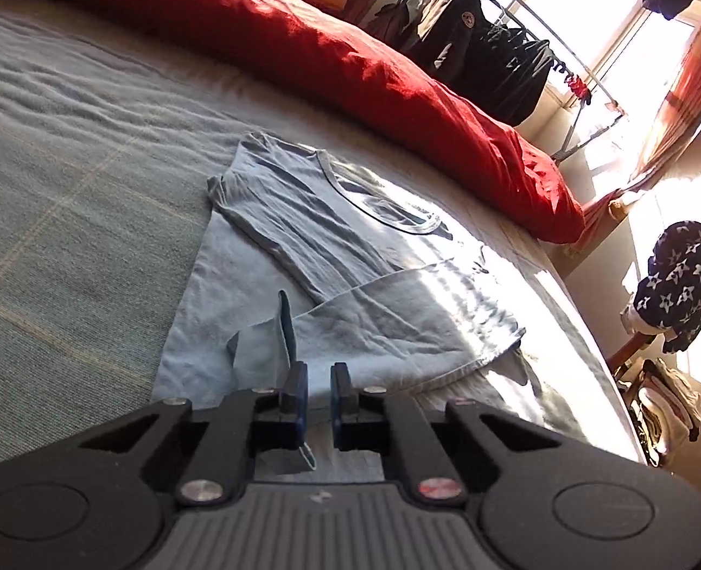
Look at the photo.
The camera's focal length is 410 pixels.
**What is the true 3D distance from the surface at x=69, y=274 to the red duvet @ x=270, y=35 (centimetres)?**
About 57.5 centimetres

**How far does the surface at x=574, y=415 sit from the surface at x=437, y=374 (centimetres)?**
About 28.0 centimetres

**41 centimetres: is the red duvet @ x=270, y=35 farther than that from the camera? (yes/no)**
Yes

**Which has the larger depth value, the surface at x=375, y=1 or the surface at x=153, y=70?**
The surface at x=375, y=1

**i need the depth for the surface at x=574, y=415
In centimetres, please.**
About 45.4 centimetres

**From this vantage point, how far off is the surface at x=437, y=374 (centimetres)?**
About 32.0 centimetres

